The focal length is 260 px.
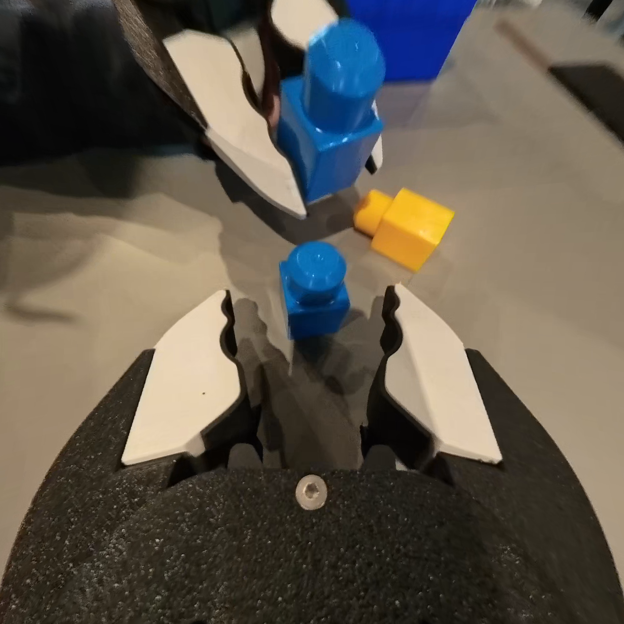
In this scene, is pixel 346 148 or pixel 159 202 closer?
pixel 346 148

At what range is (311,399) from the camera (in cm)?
14.5

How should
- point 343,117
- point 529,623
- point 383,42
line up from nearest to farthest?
1. point 529,623
2. point 343,117
3. point 383,42

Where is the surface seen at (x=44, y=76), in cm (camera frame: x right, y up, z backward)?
(-17.7, 15.6, -17.3)

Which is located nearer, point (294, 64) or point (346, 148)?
point (346, 148)

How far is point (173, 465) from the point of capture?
0.183ft

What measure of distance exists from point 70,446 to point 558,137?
42.6cm

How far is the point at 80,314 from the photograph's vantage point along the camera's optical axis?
0.509 ft

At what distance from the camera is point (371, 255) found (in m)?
0.189

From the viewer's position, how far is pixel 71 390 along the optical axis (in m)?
0.138

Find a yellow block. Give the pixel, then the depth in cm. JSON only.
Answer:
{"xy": [408, 229], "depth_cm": 16.1}

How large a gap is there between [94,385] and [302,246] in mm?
133

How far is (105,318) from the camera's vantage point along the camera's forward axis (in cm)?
15.5

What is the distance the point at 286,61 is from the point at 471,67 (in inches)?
12.94

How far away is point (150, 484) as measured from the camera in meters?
0.053

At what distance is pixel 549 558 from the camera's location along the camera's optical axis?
1.71 inches

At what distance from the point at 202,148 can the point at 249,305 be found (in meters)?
0.158

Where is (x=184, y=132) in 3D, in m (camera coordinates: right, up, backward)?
(-0.107, 0.151, -0.220)
